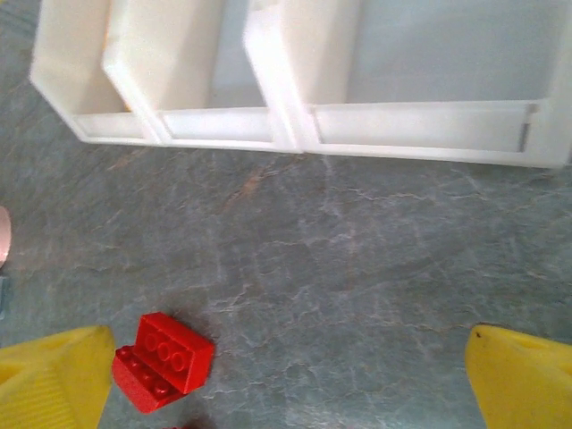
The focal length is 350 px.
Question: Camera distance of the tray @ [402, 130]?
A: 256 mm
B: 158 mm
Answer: B

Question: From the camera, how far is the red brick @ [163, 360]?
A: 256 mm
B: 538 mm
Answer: A

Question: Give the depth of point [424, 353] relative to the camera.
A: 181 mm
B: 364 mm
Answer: A

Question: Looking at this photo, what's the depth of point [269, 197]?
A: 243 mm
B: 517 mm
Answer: A

